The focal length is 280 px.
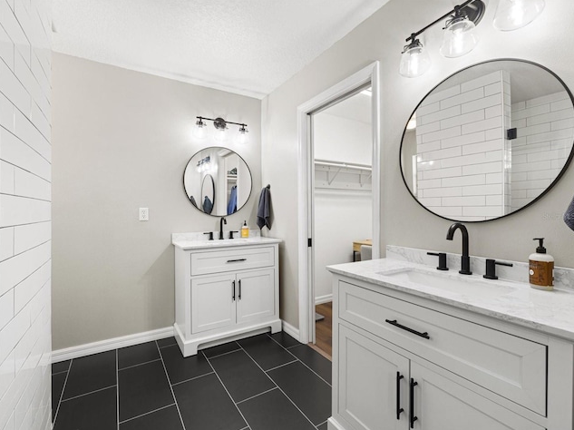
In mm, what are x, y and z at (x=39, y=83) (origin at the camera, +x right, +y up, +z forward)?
(-1033, 546, 1160)

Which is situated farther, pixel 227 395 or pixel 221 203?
pixel 221 203

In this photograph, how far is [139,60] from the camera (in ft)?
7.98

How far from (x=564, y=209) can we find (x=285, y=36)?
2.05m

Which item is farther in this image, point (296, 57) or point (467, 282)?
point (296, 57)

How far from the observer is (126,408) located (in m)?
1.70

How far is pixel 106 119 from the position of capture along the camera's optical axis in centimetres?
244

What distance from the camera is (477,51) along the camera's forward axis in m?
1.35

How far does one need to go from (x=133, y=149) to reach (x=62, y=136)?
517 mm

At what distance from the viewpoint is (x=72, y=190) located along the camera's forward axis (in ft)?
7.62

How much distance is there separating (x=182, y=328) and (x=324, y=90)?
94.3 inches

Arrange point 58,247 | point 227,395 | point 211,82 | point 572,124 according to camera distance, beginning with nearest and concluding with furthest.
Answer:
point 572,124, point 227,395, point 58,247, point 211,82

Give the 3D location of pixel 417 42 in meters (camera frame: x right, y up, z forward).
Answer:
(0.68, 0.90, 1.45)

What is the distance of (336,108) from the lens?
11.5 feet

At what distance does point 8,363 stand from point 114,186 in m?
1.93

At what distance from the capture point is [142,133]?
2.59 m

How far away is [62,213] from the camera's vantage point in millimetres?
2287

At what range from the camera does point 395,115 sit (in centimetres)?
173

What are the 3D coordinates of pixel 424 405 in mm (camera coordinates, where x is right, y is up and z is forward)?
(518, -715, 1045)

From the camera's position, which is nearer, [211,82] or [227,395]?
[227,395]

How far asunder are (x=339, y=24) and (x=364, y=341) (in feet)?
6.90

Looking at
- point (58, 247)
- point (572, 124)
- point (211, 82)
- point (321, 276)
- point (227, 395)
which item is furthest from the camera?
point (321, 276)

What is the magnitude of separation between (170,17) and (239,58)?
0.64 metres
